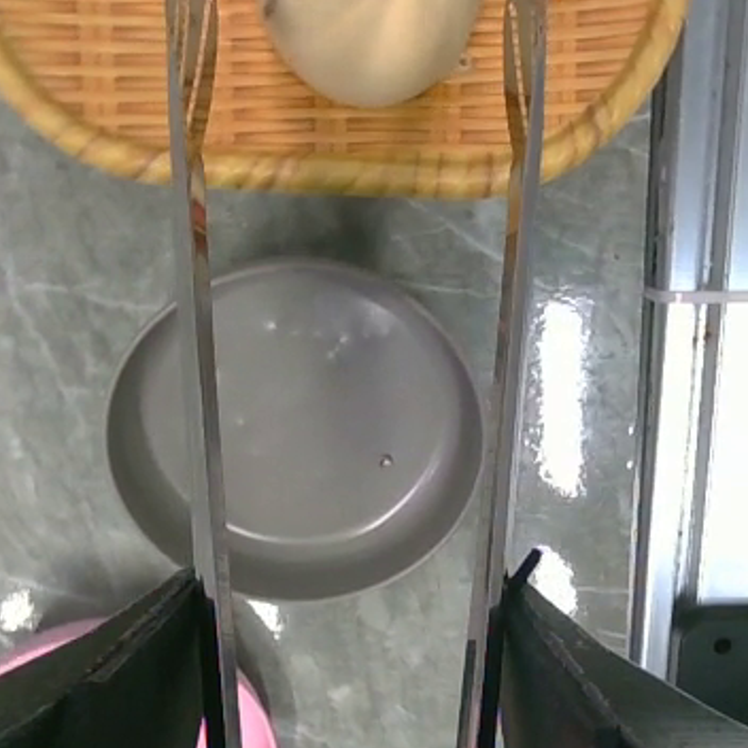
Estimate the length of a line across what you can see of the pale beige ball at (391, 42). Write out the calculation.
Actual size: about 5.0 cm
Edges: (273, 42), (466, 42)
Apparent size = 466 - 273 = 193 px
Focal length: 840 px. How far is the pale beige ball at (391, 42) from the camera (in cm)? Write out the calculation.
Distance = focal length * actual size / apparent size = 840 * 5.0 / 193 = 21.8 cm
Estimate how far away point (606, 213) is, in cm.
25.6
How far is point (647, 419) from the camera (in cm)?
27.5
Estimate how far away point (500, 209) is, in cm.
25.5
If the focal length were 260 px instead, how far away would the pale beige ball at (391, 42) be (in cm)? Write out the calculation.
Distance = focal length * actual size / apparent size = 260 * 5.0 / 193 = 6.7 cm
